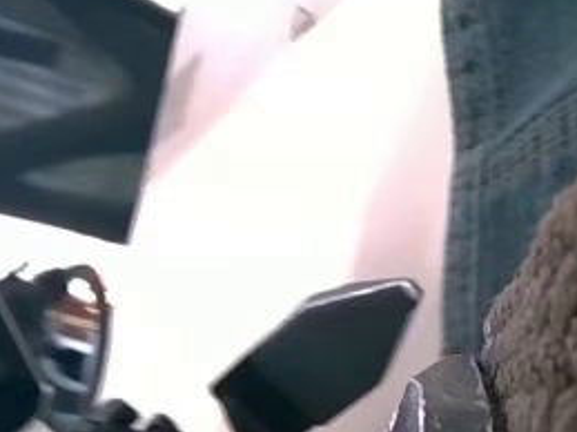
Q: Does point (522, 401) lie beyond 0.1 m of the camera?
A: no
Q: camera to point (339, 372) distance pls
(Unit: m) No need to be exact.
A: 0.23 m
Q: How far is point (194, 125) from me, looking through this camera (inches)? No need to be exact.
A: 24 in
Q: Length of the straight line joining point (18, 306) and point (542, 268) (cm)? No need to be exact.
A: 19 cm
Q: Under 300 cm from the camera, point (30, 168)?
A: yes
